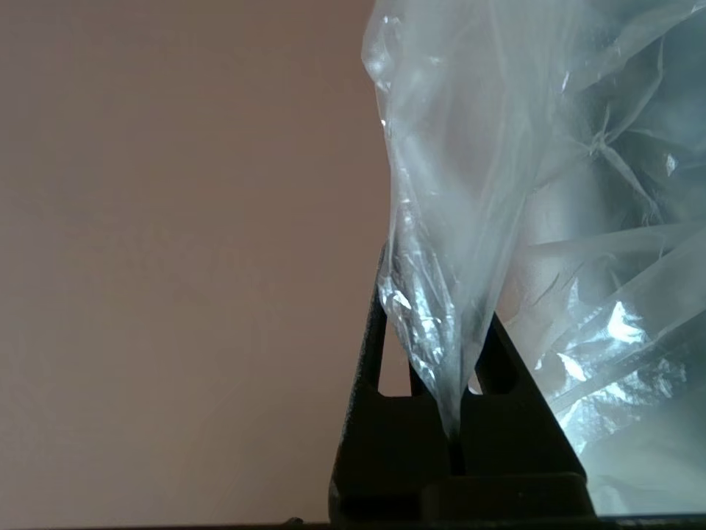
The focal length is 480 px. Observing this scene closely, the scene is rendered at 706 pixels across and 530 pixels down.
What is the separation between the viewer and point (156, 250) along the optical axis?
39.8cm

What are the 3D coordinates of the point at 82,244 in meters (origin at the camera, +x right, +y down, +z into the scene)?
(-0.222, -0.017, 0.406)

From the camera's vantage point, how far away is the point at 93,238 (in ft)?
1.33

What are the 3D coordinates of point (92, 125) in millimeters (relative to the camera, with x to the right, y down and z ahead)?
(-212, -114, 402)

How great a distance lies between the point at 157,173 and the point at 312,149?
0.473ft

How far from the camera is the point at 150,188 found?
0.40m

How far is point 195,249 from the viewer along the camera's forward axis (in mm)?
388

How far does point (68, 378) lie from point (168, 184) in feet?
0.61

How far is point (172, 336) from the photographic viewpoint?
1.333 ft

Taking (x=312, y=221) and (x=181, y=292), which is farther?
(x=181, y=292)

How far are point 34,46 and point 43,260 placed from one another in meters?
0.17

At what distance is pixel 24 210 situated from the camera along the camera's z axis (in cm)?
40.7

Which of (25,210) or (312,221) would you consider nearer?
(312,221)

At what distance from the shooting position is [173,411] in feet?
1.38

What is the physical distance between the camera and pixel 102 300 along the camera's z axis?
40.8cm

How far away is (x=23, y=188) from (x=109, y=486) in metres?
0.26

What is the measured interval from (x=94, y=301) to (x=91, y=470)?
0.15 m

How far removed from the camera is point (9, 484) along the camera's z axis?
42.9 cm

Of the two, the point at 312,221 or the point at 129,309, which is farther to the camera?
the point at 129,309

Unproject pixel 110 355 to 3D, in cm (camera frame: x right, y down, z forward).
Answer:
(-20.2, 7.6, 41.1)

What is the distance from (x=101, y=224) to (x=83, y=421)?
0.555 feet
